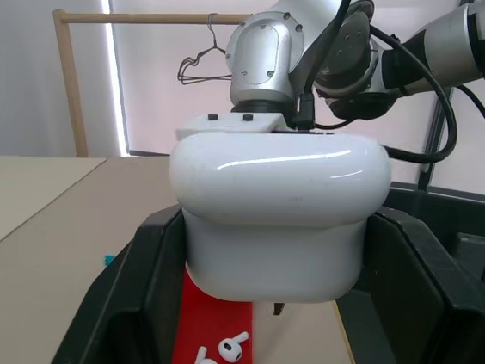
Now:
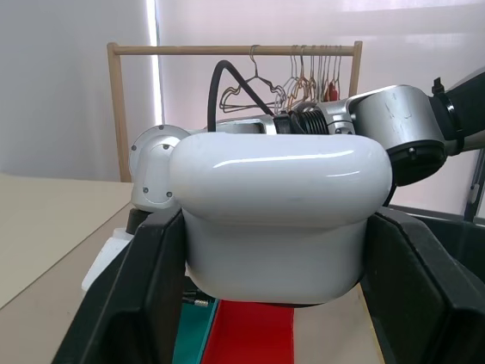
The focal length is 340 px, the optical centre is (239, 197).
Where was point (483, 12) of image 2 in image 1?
out of view
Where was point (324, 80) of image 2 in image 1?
hidden
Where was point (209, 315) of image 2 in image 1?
hidden
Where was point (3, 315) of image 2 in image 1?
out of view
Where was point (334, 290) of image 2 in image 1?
on the gripper
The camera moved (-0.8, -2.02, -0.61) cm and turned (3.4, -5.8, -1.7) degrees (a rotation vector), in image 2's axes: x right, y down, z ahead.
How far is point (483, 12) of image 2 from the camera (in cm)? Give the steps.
In image 1: out of view, so can't triangulate
Depth by eye ≈ 106.5 cm
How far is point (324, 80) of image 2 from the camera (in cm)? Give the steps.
In image 1: hidden, so can't triangulate
Depth by eye ≈ 111.9 cm
